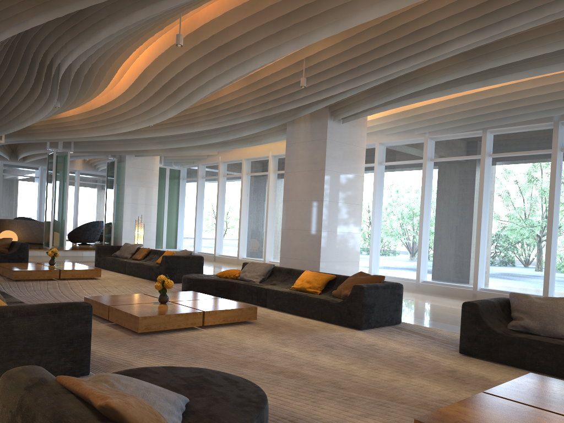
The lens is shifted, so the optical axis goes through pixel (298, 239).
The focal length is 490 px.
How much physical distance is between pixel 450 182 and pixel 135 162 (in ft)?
36.5

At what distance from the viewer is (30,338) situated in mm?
3474

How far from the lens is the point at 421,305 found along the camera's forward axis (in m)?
8.81

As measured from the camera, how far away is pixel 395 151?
1189cm

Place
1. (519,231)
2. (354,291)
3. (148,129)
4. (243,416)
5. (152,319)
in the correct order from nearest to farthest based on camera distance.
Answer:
(243,416) < (152,319) < (354,291) < (519,231) < (148,129)

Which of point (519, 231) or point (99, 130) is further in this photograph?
point (99, 130)

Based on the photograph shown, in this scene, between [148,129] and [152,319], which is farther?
[148,129]

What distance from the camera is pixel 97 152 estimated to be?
55.9 ft

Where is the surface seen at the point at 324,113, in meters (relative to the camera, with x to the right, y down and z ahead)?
(0.51, -2.58, 9.97)

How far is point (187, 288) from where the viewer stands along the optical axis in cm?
841

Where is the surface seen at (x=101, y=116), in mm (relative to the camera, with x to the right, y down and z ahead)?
(-4952, -3092, 12259)

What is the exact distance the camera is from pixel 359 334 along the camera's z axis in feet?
19.5

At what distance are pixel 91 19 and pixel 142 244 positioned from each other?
7256 millimetres

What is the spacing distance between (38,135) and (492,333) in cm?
1390

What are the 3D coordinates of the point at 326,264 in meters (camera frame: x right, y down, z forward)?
(0.57, 0.50, 10.07)

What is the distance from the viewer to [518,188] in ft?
31.9

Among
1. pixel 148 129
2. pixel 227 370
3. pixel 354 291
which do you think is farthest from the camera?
pixel 148 129

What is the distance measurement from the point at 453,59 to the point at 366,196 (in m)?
5.91

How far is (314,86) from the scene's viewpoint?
27.1 feet

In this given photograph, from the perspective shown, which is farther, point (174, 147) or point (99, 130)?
point (174, 147)

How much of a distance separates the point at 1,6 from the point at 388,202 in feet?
28.3

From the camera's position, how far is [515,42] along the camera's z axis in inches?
236

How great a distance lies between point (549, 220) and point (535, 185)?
0.81 meters
